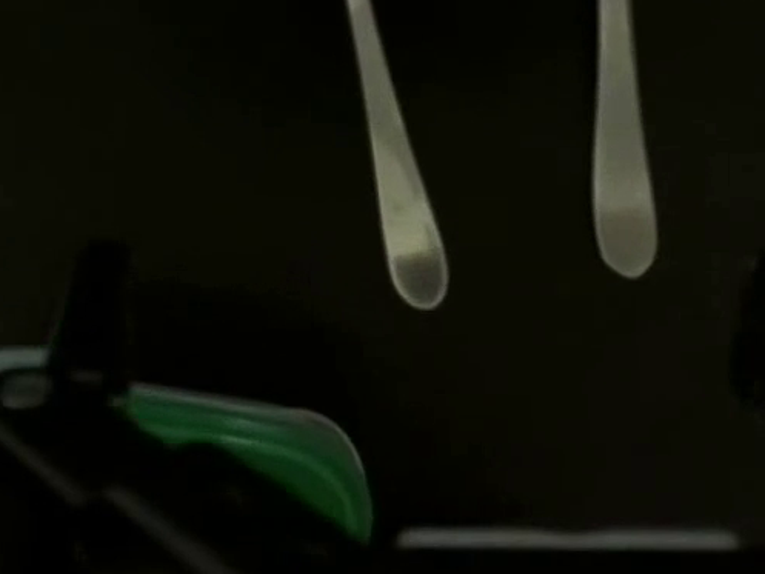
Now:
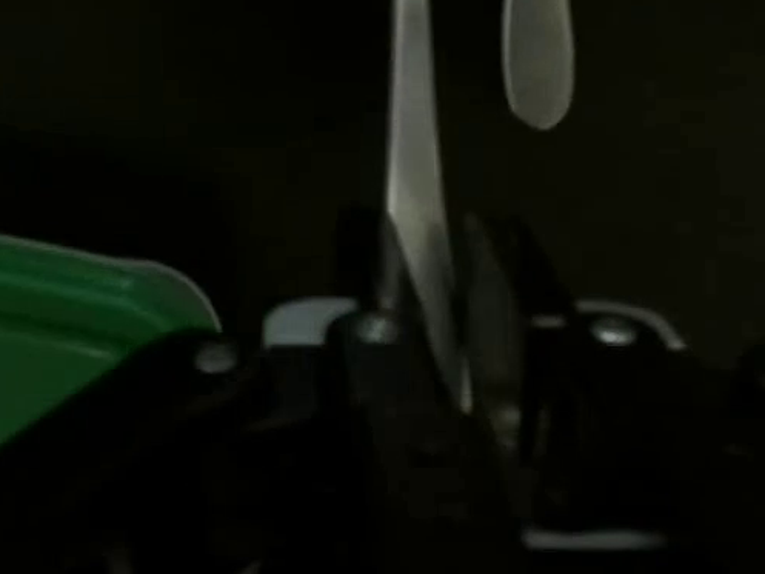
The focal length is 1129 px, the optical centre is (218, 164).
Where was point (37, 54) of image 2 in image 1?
[189, 230]
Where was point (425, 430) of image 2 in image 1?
on the gripper
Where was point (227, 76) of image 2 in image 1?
[352, 241]
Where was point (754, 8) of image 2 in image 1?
out of view
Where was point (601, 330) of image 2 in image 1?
on the gripper
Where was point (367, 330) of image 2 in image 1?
on the gripper
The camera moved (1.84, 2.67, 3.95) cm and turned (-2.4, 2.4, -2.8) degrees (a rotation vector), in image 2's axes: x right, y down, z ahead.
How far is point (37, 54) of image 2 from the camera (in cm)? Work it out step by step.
Same point in image 1: (189, 230)
Lens distortion: small
With the camera's turn undone = (189, 230) rotated by (2.4, -2.4, 2.8) degrees = (140, 180)
Disparity in y = 180 - 54 = 126 px
Pixels from centre = 180 - 164 = 16 px
Depth = (focal length * move down - pixels from centre * move ahead) / disparity = (1129 * 2.67 - 16 * 3.95) / 126 = (3014.43 - 63.2) / 126 = 2951.23 / 126 = 23.4 cm
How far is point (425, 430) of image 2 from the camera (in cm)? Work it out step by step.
Same point in image 1: it moves with the camera, so can't triangulate
Depth by eye ~ 10.1 cm
